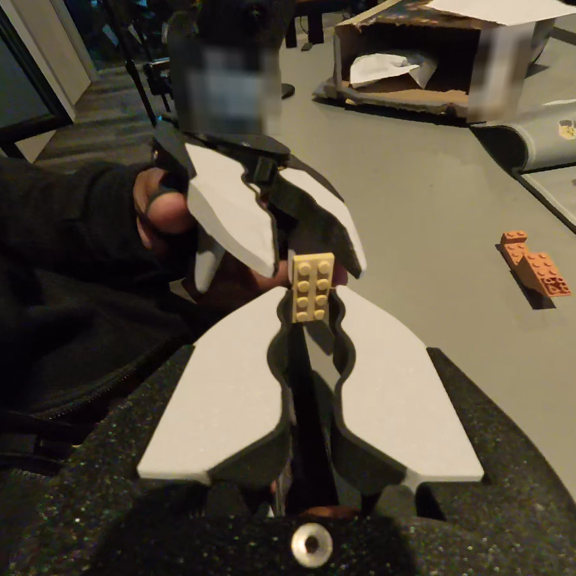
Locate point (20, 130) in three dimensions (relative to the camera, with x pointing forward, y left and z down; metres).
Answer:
(0.663, 0.476, -0.275)

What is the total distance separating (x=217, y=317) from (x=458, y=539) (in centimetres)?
24.7

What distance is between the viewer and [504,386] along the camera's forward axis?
18.8 centimetres

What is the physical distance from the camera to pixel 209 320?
281 millimetres

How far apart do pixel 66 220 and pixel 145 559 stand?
0.957ft

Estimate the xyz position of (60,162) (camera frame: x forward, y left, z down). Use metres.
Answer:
(2.460, 1.521, -0.817)

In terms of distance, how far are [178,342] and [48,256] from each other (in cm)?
12.9

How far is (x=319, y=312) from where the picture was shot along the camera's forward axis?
140mm

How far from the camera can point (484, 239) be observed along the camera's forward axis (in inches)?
10.98

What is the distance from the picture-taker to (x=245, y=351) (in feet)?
0.30

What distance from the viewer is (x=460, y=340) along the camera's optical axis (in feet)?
0.71

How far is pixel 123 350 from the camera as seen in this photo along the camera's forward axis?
25.0 centimetres

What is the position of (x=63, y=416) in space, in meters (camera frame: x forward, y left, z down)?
(0.177, 0.115, 0.068)

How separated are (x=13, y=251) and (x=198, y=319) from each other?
0.491 feet

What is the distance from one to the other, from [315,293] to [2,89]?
777 mm

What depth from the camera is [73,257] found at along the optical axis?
0.949ft

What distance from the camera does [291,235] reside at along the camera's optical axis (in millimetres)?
208

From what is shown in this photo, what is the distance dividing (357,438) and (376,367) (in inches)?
0.88
